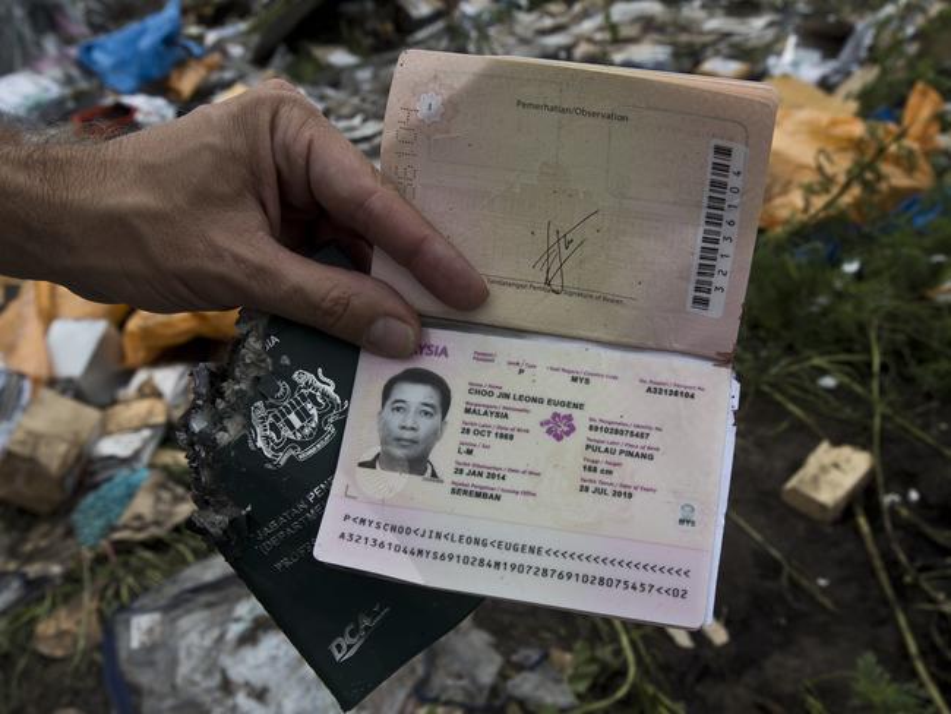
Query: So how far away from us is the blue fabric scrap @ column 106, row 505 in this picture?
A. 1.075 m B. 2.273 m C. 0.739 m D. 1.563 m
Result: C. 0.739 m
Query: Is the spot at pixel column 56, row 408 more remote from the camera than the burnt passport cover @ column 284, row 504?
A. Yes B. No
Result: A. Yes
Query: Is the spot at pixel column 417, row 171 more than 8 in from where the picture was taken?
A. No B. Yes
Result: B. Yes
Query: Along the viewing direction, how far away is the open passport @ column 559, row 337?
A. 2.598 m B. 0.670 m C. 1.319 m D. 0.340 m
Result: D. 0.340 m
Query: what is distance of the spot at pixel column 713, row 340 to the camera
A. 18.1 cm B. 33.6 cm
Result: B. 33.6 cm
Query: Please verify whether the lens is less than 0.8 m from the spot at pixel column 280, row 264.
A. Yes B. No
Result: A. Yes
